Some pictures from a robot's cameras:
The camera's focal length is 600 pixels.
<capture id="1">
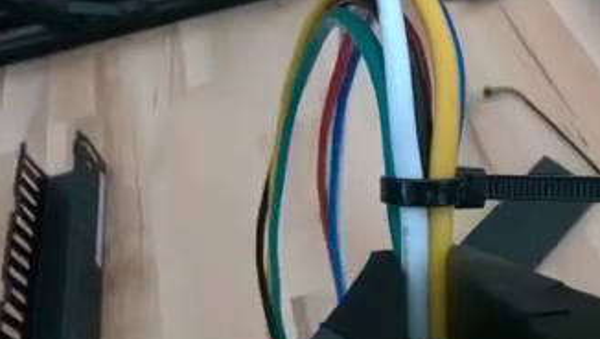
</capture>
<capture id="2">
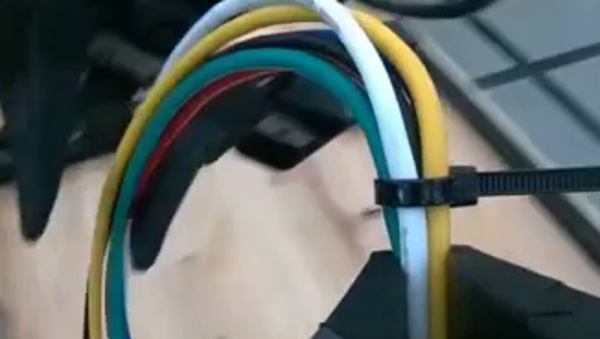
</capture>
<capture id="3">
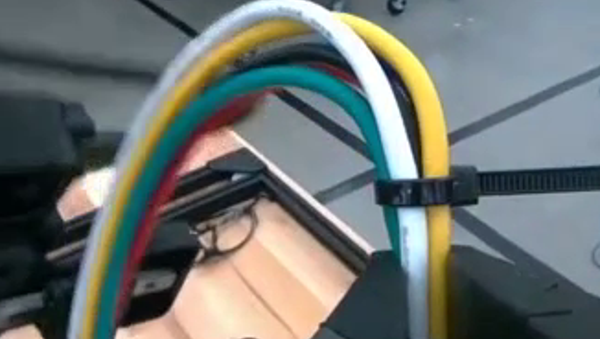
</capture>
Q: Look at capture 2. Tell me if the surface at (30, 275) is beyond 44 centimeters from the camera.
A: yep
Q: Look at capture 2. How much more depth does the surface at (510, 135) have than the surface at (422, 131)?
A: roughly 50.5 centimeters
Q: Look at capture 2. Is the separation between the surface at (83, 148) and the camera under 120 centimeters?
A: yep
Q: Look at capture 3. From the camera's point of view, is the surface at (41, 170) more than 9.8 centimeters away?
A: yep
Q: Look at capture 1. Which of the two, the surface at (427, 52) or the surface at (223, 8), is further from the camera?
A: the surface at (223, 8)
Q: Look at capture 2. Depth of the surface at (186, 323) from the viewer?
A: roughly 50.5 centimeters
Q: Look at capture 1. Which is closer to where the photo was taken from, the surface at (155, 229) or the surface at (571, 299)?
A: the surface at (571, 299)
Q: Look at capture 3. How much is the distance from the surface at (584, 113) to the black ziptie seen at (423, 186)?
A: roughly 269.9 centimeters
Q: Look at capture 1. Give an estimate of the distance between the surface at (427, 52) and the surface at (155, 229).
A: roughly 39.9 centimeters
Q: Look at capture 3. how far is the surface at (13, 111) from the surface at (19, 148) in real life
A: roughly 1.6 centimeters
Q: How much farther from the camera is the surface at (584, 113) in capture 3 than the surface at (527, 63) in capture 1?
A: 197.3 centimeters
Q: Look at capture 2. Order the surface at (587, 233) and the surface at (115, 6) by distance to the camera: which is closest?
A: the surface at (115, 6)
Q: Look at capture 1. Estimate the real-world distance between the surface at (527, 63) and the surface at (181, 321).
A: roughly 36.1 centimeters
